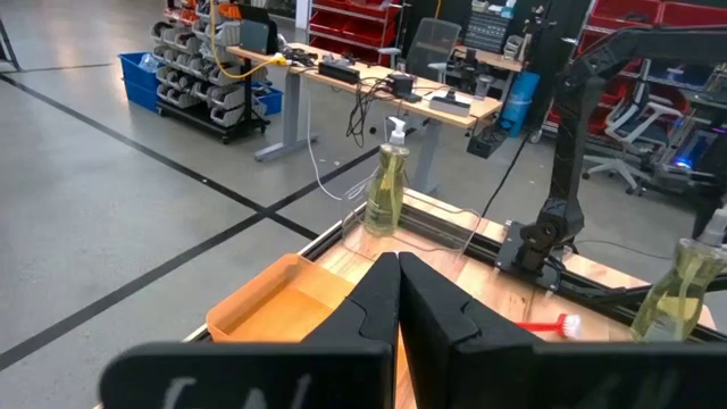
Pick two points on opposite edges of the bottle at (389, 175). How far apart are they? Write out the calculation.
True size ~ 23.9 cm
Edge pixels: (378, 236), (400, 120)
Apparent size = sqrt((400 - 378)**2 + (236 - 120)**2) = 118 px
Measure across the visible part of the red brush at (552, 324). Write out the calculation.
True size ~ 8.3 cm
Edge pixels: (528, 322), (579, 327)
Apparent size = sqrt((579 - 528)**2 + (327 - 322)**2) = 51 px
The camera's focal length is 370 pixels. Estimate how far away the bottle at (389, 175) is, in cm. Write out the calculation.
Depth = focal length * true size / apparent size = 370 * 23.9 / 118 = 74.9 cm
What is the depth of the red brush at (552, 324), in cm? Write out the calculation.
Depth = focal length * true size / apparent size = 370 * 8.3 / 51 = 60.2 cm
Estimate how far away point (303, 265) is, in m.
0.617
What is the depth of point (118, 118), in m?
3.108
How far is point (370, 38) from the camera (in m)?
4.789
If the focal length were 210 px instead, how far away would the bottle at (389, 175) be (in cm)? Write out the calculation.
Depth = focal length * true size / apparent size = 210 * 23.9 / 118 = 42.5 cm
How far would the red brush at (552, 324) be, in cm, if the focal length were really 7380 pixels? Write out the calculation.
Depth = focal length * true size / apparent size = 7380 * 8.3 / 51 = 1201.1 cm
